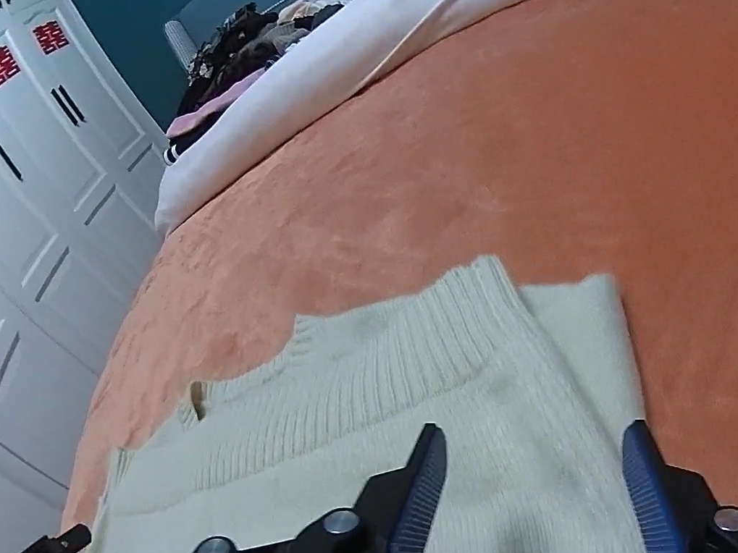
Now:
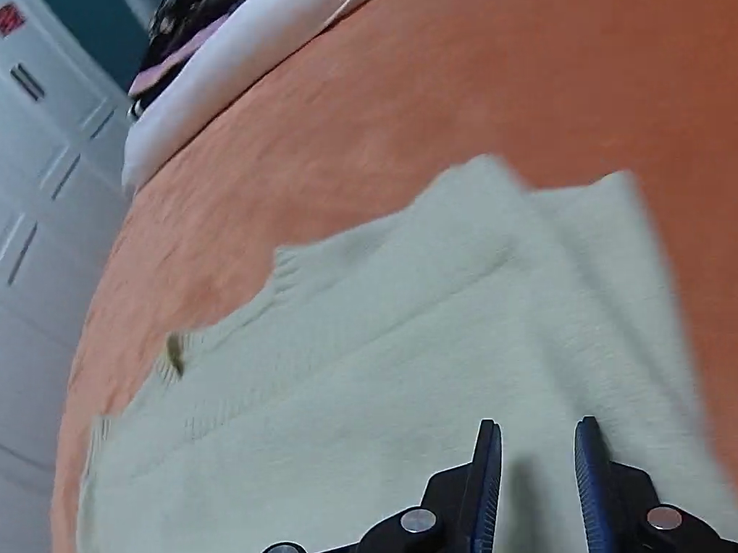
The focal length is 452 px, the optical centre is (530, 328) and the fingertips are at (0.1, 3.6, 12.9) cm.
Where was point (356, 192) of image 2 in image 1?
[373, 272]
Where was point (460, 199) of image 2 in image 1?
[465, 289]
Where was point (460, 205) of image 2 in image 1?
[464, 295]
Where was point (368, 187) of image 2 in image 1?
[384, 267]
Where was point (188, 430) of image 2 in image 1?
[204, 474]
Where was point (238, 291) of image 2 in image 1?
[260, 352]
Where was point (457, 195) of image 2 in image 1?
[462, 284]
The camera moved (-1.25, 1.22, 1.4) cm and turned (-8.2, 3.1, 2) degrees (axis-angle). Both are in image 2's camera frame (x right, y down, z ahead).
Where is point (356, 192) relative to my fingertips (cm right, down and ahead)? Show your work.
In image 1: (373, 272)
Lens distortion: too large to triangulate
Depth by eye ≈ 26.5 cm
Right of the camera ≈ -11.2 cm
Down from the camera ≈ -8.7 cm
From the fingertips = (right, down, depth) - fingertips = (-11.2, -8.7, 26.5) - (0.1, 3.6, 12.9) = (-11.3, -12.3, 13.6) cm
Between the fingers? no
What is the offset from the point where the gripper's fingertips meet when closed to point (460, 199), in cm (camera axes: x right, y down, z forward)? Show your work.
In image 1: (465, 289)
Lens distortion: too large to triangulate
Depth by eye ≈ 20.8 cm
Right of the camera ≈ -3.3 cm
Down from the camera ≈ -6.2 cm
From the fingertips = (right, down, depth) - fingertips = (-3.3, -6.2, 20.8) - (0.1, 3.6, 12.9) = (-3.4, -9.8, 7.9) cm
Between the fingers? no
